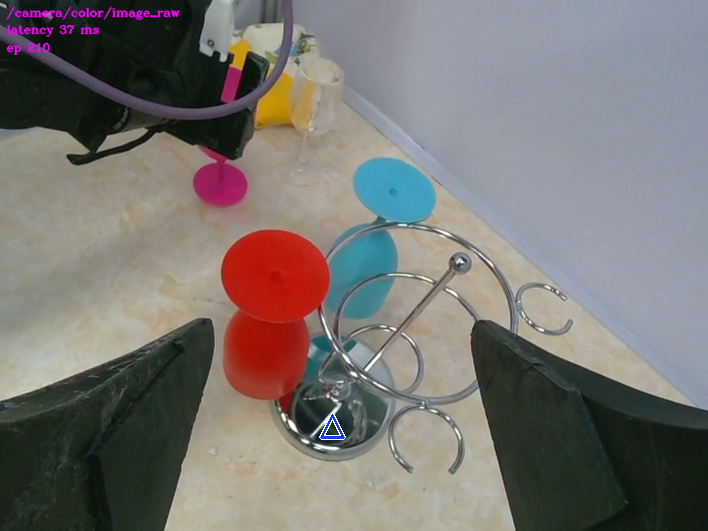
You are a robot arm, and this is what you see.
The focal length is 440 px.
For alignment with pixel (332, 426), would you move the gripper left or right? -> left
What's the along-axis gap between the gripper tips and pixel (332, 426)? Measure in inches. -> 3.6
